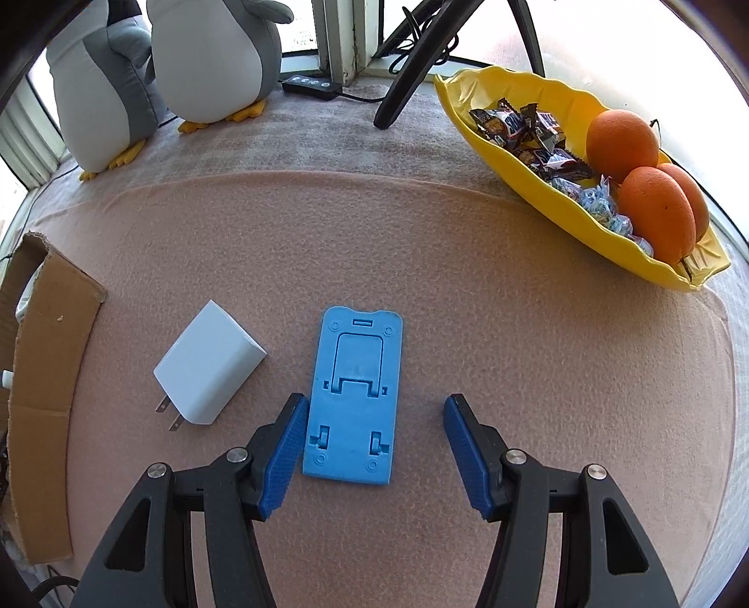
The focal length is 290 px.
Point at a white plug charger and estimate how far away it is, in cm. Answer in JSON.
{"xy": [208, 369], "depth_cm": 10.6}
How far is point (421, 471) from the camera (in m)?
0.114
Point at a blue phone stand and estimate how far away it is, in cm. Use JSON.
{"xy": [357, 393], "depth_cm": 11.8}
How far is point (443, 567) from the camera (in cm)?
9.7
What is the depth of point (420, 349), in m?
0.131
